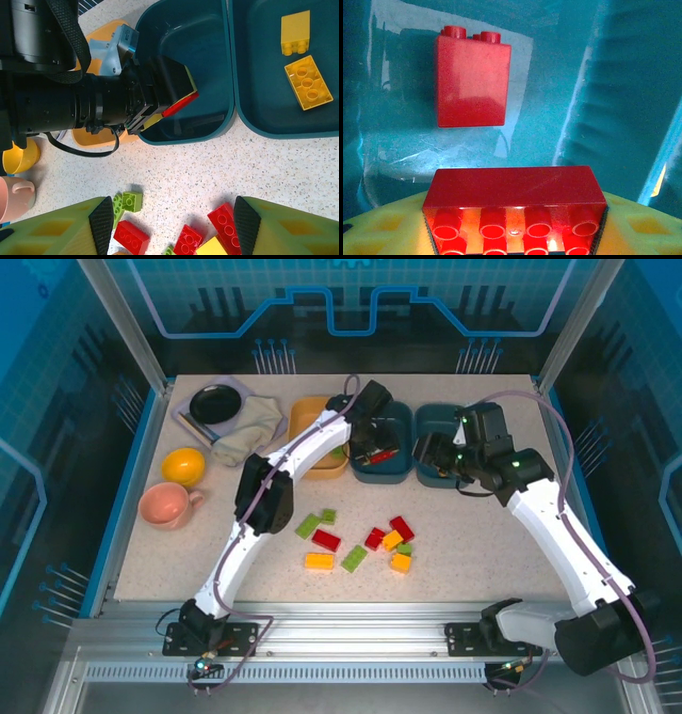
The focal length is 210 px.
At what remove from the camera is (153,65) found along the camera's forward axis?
0.235m

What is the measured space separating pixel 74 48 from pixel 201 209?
281 mm

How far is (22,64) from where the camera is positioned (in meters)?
0.150

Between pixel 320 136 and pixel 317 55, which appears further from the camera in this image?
pixel 317 55

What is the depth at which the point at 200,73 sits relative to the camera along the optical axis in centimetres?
36.1

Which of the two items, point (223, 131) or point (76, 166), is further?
point (76, 166)

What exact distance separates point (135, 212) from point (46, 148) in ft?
1.155

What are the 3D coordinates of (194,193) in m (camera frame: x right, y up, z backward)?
(0.040, -0.104, -0.337)

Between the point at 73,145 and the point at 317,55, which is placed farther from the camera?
the point at 73,145

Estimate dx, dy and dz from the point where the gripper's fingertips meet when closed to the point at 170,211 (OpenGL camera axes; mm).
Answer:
(-1, -105, -261)

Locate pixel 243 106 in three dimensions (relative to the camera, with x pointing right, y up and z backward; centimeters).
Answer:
(9.2, 2.9, -26.2)

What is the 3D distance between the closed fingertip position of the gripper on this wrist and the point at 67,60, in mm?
146

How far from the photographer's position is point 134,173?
0.405 m

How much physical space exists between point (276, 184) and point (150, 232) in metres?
0.228

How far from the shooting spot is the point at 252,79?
311 mm

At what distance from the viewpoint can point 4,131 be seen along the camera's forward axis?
15.0cm

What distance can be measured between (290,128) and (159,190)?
0.763ft

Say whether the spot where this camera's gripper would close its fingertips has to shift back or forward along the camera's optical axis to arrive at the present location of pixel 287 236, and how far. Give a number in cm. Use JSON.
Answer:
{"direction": "back", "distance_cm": 3.5}

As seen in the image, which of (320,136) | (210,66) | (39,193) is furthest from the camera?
(39,193)

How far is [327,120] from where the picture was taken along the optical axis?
25.8 cm

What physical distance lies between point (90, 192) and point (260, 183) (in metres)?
0.355

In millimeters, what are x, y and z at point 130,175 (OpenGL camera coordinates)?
(-78, -90, -409)

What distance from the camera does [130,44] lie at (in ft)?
0.807

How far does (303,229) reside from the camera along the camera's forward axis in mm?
67

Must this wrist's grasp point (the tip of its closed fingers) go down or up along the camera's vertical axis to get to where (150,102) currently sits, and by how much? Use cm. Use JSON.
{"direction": "up", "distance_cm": 6.2}

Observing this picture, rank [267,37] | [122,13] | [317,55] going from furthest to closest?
[122,13]
[267,37]
[317,55]

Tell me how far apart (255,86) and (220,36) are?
0.365 feet
